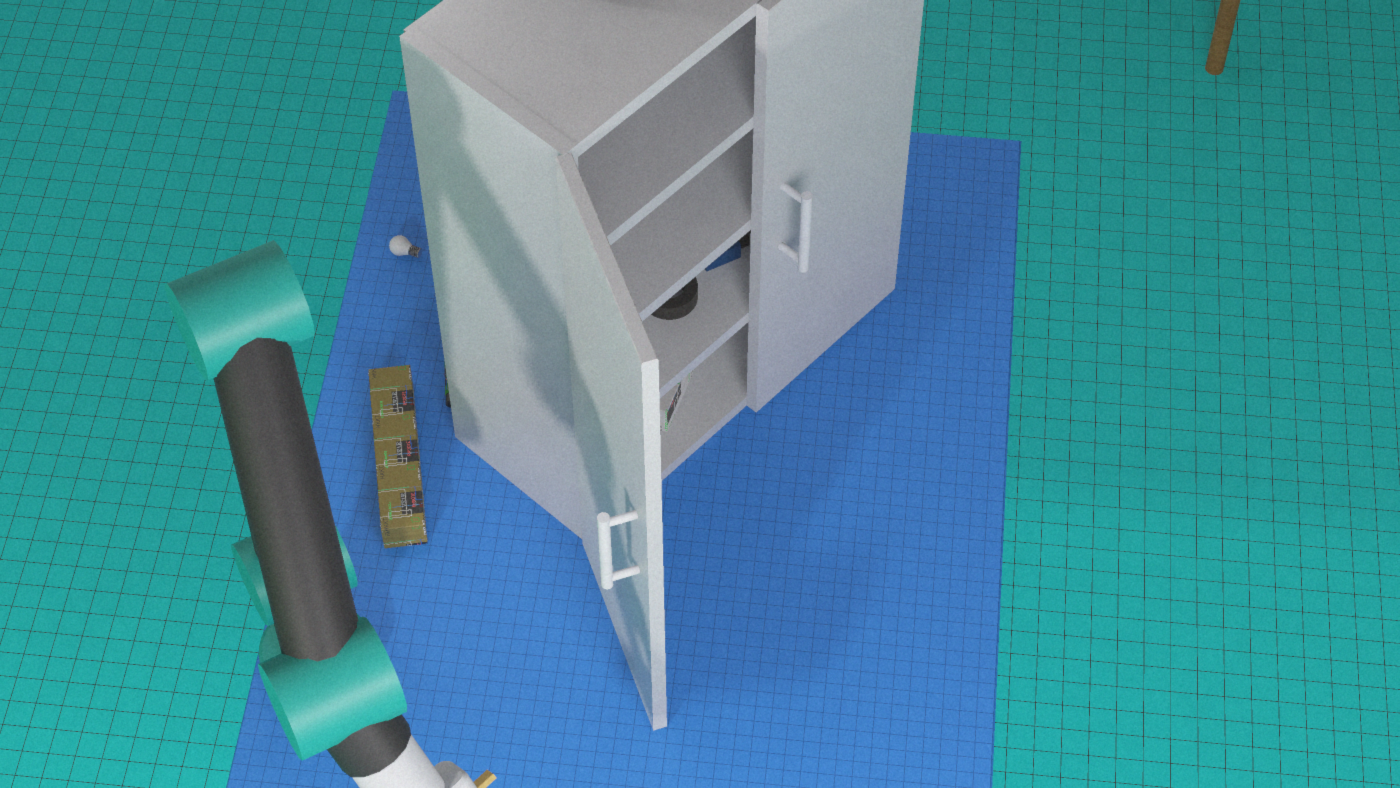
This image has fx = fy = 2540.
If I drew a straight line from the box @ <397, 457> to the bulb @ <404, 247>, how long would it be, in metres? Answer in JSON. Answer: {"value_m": 0.29}
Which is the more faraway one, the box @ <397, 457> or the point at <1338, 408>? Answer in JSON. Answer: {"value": "point at <1338, 408>"}
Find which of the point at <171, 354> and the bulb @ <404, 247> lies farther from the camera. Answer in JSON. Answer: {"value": "point at <171, 354>"}
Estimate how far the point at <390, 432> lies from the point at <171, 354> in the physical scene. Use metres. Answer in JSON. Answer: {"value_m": 1.04}
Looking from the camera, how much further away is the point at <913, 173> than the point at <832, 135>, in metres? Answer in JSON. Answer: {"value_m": 0.45}
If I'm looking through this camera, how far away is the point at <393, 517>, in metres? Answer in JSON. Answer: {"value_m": 2.58}
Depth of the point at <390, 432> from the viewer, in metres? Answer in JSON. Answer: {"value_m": 2.64}
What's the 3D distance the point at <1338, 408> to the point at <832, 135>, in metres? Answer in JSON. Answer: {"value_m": 1.35}
